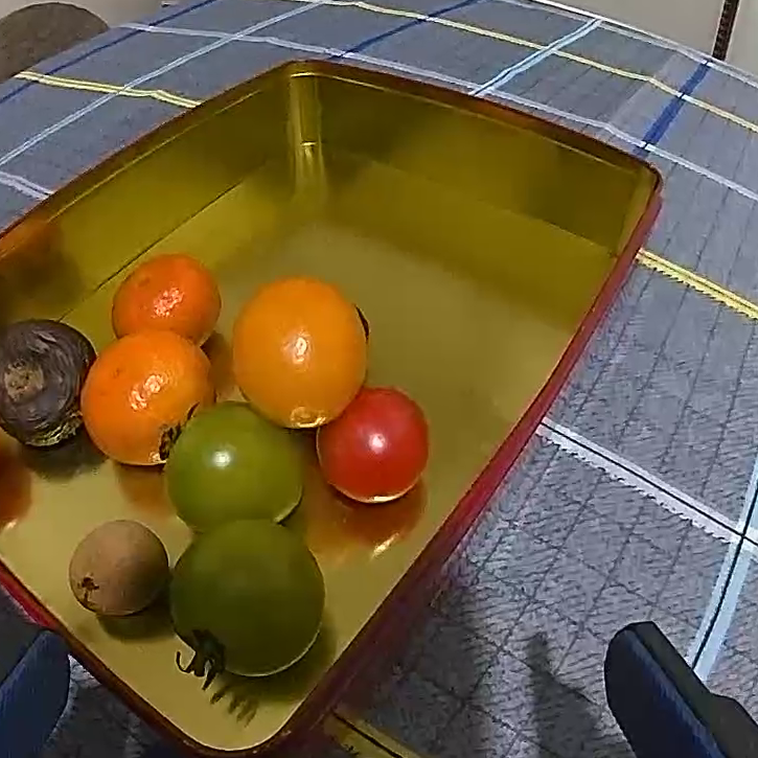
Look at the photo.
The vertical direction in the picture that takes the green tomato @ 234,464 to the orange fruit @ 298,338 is up.
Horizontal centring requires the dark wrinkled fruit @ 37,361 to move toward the right.
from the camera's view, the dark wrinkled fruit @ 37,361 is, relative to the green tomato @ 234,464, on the left.
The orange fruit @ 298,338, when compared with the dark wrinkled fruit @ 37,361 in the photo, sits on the right.
